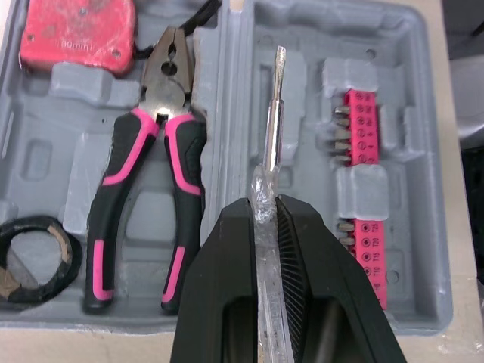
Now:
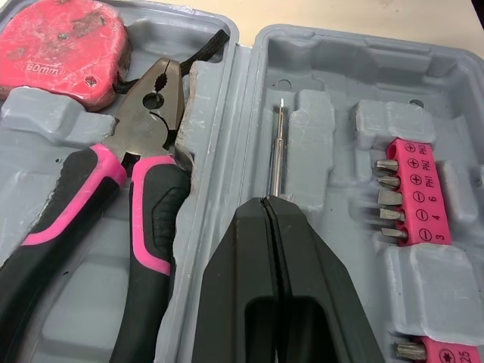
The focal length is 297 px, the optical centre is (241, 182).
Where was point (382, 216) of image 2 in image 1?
[336, 147]
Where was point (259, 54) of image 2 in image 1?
[247, 21]
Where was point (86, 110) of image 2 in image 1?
[116, 78]
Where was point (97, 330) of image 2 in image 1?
[162, 230]
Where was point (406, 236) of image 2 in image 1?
[350, 160]
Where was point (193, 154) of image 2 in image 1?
[205, 111]
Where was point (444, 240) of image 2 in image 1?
[373, 161]
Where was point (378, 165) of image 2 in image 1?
[336, 110]
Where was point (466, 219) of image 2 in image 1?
[390, 147]
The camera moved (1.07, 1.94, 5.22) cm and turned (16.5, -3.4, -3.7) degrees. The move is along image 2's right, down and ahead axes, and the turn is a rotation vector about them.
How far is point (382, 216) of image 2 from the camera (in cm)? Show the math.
In image 1: (336, 147)
Lens distortion: small
With the camera's turn undone = (336, 147) rotated by (-16.5, 3.4, 3.7) degrees = (356, 240)
Disparity in x = 356 - 382 = -26 px
Pixels from centre = 356 - 241 = 115 px
Depth = (focal length * move right - pixels from centre * move ahead) / disparity = (297 * 1.07 - 115 * 5.22) / (-26) = (317.79 - 600.3) / (-26) = -282.51 / (-26) = 10.9 cm
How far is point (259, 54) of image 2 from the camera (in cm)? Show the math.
In image 1: (247, 21)
Lens distortion: small
With the camera's turn undone = (247, 21) rotated by (-16.5, 3.4, 3.7) degrees = (270, 120)
Disparity in y = 120 - 54 = 66 px
Pixels from centre = 120 - 182 = -62 px
Depth = (focal length * move down - pixels from centre * move ahead) / disparity = (297 * 1.94 - (-62) * 5.22) / 66 = (576.18 - (-323.64)) / 66 = 899.82 / 66 = 13.6 cm
